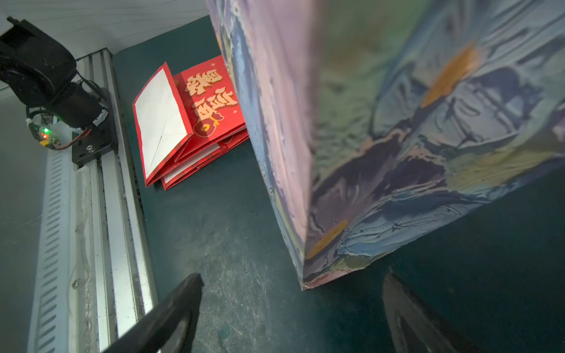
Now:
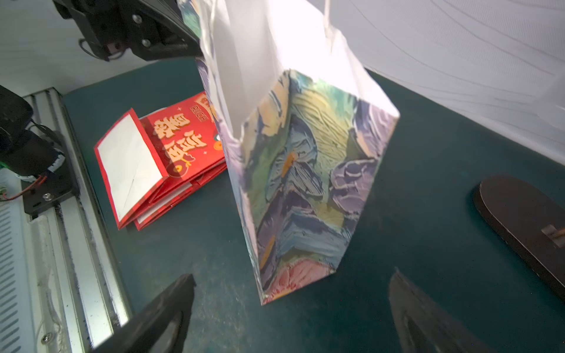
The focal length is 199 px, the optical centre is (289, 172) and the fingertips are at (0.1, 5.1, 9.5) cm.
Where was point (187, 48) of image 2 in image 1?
out of view
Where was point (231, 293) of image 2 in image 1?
[252, 272]
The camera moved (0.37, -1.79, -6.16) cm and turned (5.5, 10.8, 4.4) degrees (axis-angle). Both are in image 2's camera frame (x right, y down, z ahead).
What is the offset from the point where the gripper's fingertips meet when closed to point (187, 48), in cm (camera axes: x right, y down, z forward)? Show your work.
Same point in image 1: out of view, so can't triangulate
Depth ≈ 22.4 cm
Right of the camera ≈ -11.5 cm
Down from the camera ≈ -13.0 cm
From the fingertips = (right, down, depth) − fingertips = (-11.5, -13.0, 22.4) − (0.1, 5.1, 9.5) = (-11.6, -18.1, 12.9) cm
Between the fingers? no
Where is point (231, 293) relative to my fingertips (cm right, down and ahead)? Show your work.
Same point in image 1: (252, 272)
Lens distortion: small, but non-square pixels can throw off triangulation
Depth ≈ 27.2 cm
Right of the camera ≈ -8.0 cm
Down from the camera ≈ 15.5 cm
From the fingertips = (right, down, depth) − fingertips = (-8.0, 15.5, 27.2) − (0.1, 5.1, 9.5) = (-8.1, 10.4, 17.7) cm
Between the fingers? no
